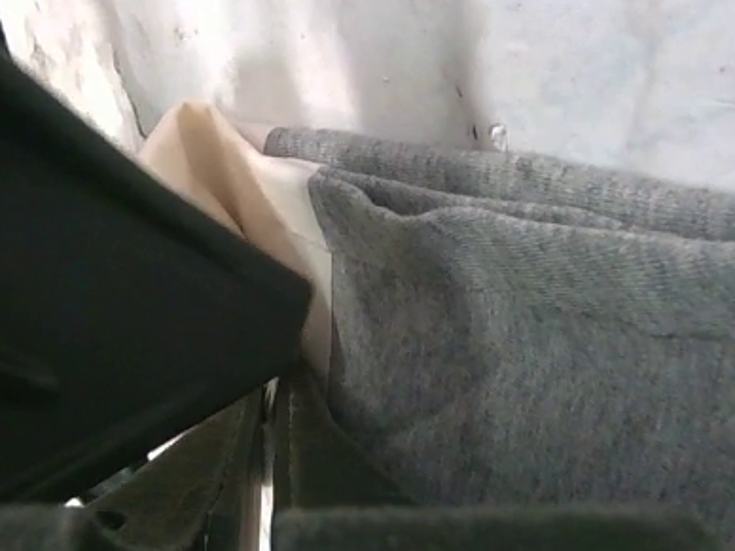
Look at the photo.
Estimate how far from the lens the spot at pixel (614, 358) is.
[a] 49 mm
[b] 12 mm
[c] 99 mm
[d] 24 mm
c
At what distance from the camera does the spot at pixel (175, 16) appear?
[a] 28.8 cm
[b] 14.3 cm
b
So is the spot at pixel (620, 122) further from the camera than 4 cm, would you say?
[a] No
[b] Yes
b
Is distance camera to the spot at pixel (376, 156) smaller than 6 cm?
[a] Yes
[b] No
b
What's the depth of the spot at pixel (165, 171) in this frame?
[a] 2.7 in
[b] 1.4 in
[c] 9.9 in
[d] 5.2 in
d
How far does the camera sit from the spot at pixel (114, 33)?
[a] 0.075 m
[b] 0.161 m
b
